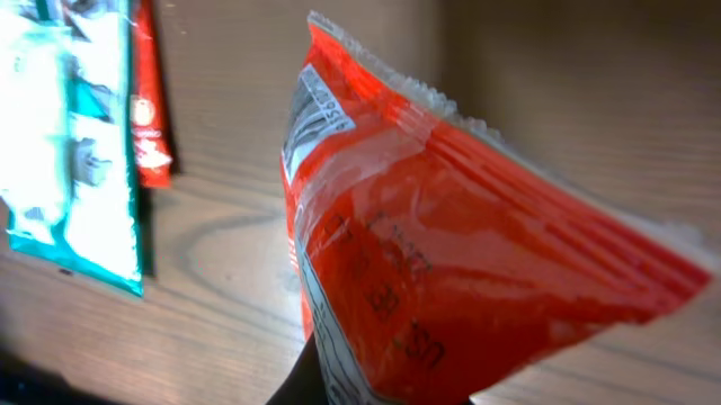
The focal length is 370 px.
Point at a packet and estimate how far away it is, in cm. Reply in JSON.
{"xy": [69, 196], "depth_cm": 26.0}
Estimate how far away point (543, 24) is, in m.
0.168
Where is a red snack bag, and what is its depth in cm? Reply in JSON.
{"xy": [153, 159], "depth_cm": 23.9}
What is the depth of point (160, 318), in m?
0.286
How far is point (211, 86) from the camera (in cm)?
22.5
